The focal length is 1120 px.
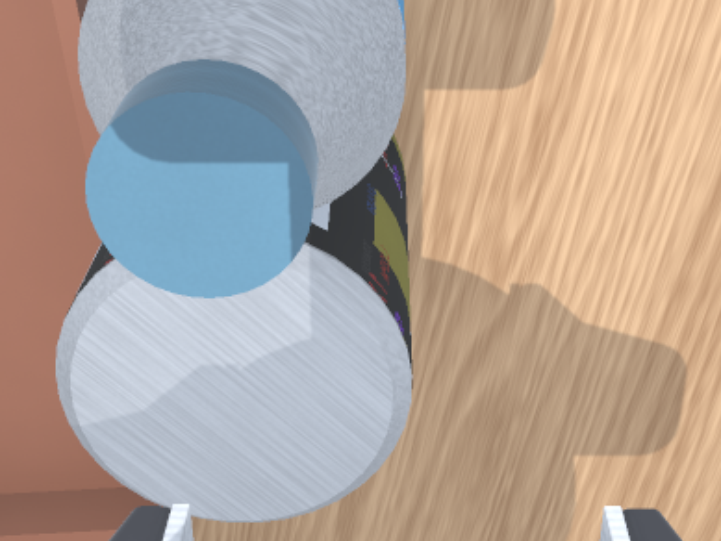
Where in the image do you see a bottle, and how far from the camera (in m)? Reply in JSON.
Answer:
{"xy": [245, 37], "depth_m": 0.161}

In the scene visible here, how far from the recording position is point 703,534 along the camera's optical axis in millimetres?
389

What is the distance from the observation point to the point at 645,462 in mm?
374

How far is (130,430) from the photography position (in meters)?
0.234

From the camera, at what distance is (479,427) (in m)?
0.368

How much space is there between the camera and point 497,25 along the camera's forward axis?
303mm

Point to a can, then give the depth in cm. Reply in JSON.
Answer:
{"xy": [252, 369], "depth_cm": 22.6}

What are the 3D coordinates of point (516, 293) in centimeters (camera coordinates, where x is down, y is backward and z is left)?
(0.7, -34.3, -4.8)

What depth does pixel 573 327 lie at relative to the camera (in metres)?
0.349

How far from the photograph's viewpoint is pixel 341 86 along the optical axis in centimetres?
17.1

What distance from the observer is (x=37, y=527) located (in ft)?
1.198

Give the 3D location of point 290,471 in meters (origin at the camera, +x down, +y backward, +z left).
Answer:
(0.043, -0.239, 0.015)
